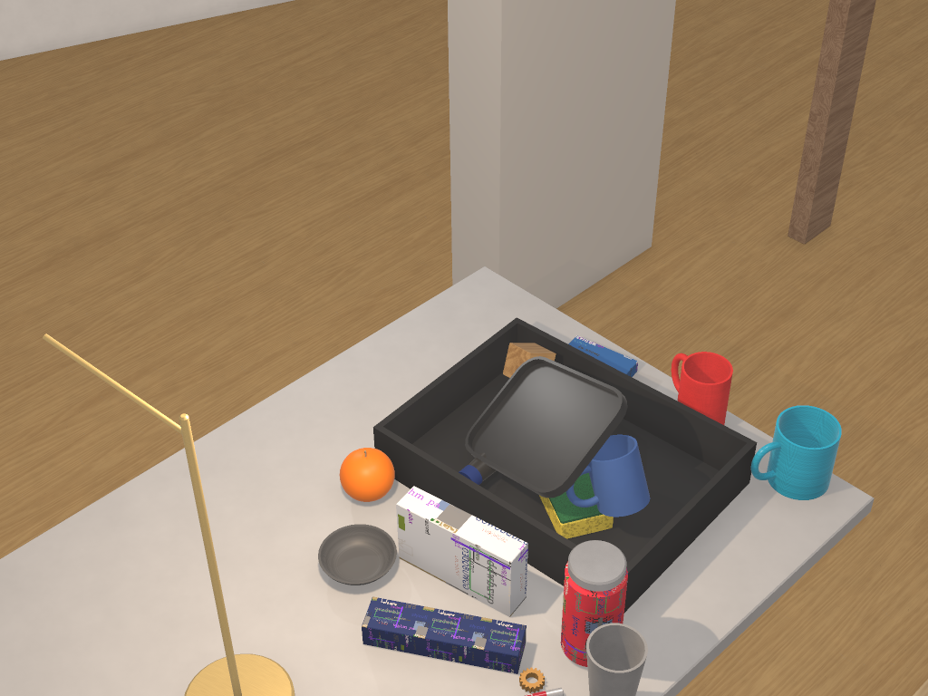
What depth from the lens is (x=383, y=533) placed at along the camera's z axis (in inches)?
67.24

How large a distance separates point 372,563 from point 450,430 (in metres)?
0.259

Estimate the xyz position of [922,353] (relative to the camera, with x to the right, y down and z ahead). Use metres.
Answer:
(1.136, 0.015, 3.355)

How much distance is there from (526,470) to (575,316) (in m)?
1.795

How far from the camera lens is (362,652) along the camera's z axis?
5.231ft

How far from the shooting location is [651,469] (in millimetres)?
1816

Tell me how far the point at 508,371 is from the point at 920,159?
101.28 inches

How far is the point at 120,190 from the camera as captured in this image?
3942mm

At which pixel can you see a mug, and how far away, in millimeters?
(796, 461), 1736 millimeters

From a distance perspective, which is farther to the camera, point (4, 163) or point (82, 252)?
point (4, 163)

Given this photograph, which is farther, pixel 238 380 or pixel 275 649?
pixel 238 380

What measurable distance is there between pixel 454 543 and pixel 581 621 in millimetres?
186

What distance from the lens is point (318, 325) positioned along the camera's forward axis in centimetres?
345.9

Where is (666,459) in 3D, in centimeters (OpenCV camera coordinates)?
(27.4, 15.1, 183.0)

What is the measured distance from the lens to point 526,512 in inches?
69.26

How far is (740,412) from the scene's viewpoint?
3.198m

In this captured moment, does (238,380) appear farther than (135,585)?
Yes

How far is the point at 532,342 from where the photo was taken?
1.942 metres
